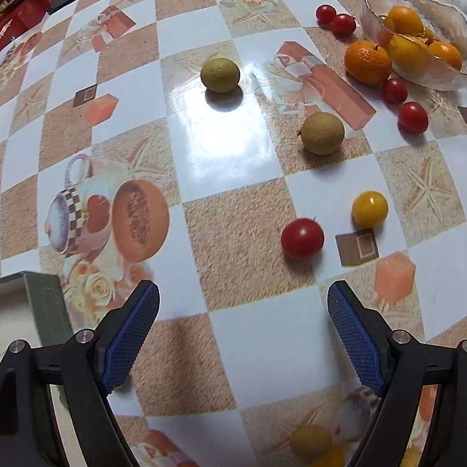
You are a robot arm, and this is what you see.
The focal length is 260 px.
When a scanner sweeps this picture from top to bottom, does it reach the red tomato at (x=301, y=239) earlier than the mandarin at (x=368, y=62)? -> No
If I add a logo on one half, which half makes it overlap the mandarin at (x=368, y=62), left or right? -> Right
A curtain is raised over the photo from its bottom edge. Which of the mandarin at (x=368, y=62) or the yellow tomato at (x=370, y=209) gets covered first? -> The yellow tomato
